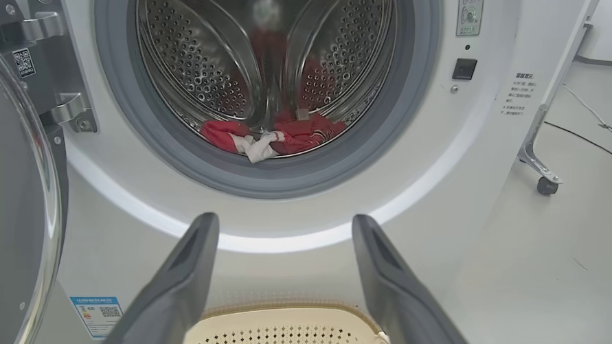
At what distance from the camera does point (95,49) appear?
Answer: about 11.1 inches
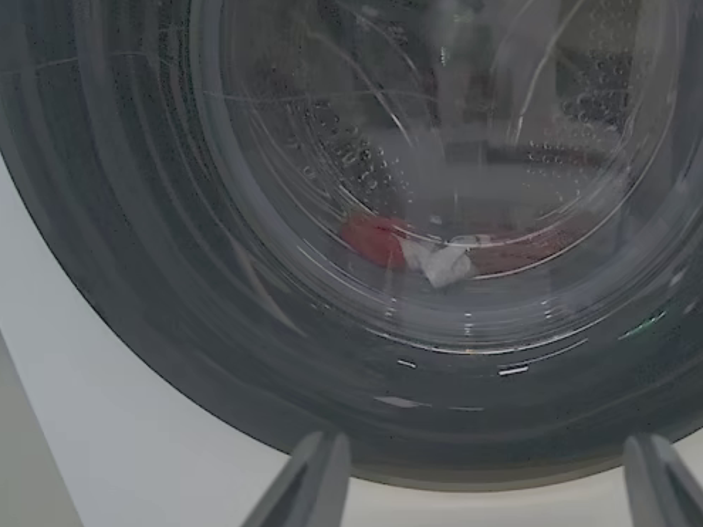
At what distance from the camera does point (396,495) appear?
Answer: about 19.0 inches
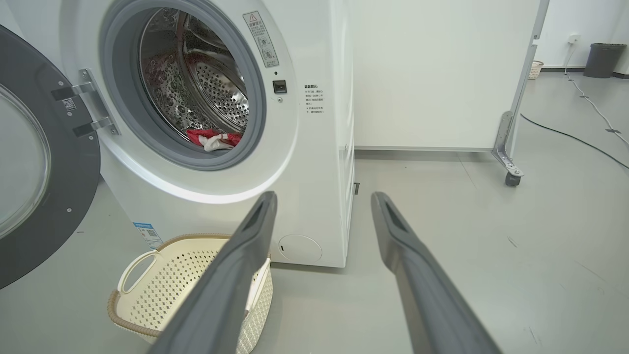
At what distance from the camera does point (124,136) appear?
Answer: about 19.3 inches
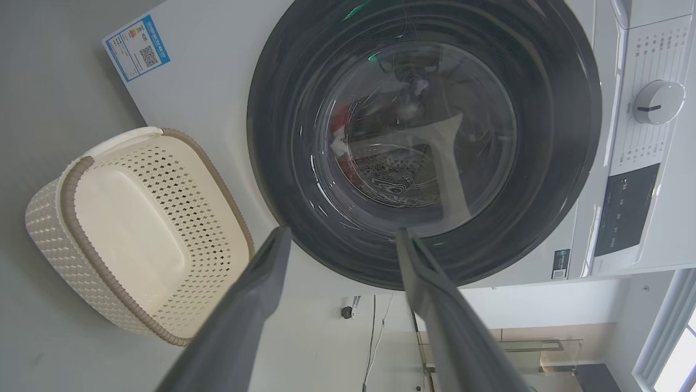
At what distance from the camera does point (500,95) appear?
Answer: about 13.1 inches
